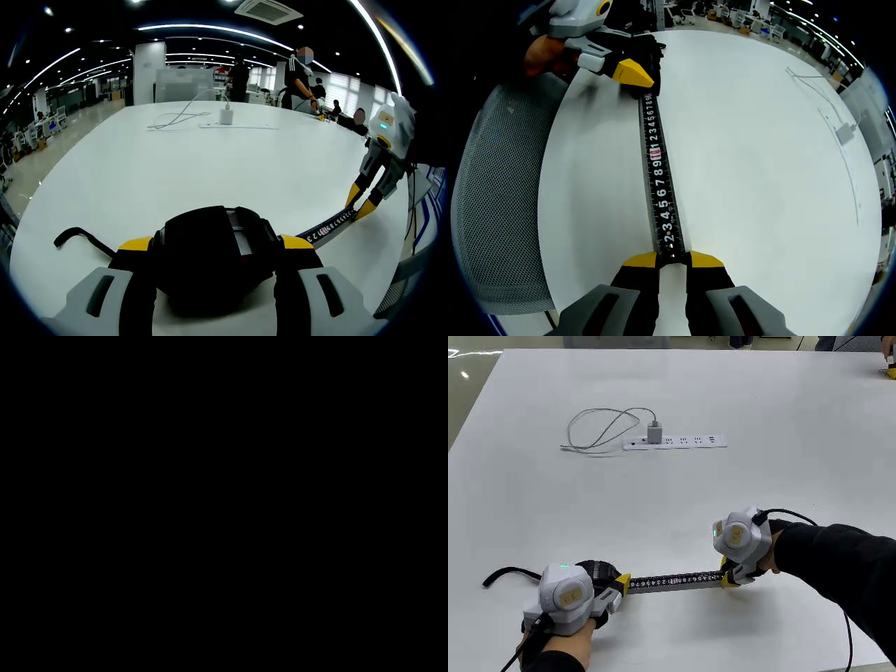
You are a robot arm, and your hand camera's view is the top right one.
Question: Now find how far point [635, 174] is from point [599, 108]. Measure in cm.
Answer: 12.5 cm

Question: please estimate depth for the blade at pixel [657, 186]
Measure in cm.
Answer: 12.1 cm

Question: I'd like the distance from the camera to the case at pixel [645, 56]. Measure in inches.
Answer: 5.3 in

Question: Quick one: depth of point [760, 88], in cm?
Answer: 19.8 cm

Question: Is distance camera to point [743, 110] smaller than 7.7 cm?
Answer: No

